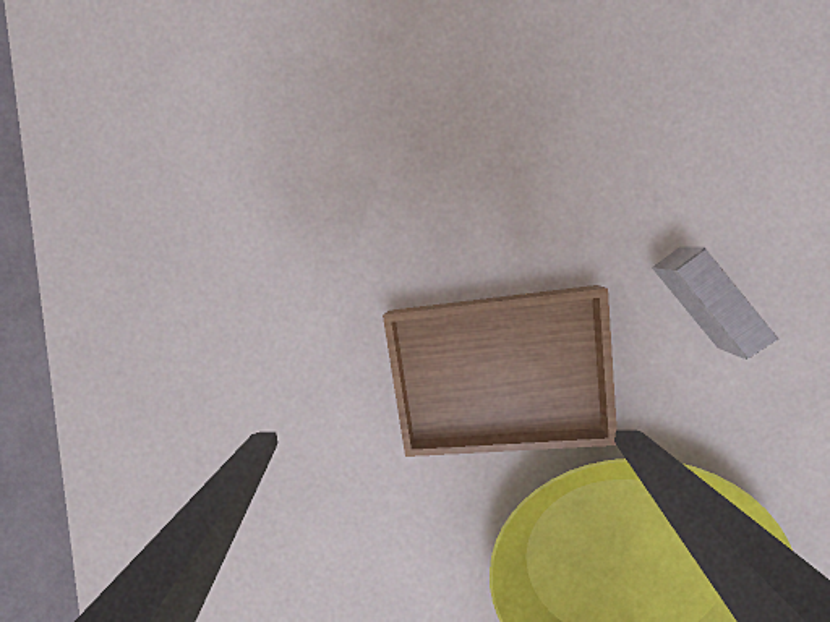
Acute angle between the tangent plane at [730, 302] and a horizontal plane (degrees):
0 degrees
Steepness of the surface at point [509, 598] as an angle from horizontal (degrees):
38 degrees
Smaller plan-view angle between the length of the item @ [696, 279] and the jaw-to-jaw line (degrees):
49 degrees
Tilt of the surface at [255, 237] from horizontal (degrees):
0 degrees
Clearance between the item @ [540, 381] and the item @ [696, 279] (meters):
0.03 meters
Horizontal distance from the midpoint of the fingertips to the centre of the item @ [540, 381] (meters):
0.03 meters
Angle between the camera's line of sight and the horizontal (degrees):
77 degrees
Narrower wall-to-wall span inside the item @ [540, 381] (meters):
0.08 meters
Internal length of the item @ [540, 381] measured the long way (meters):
0.11 meters
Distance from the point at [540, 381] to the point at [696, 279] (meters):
0.09 meters
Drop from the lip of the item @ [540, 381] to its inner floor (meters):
0.01 meters
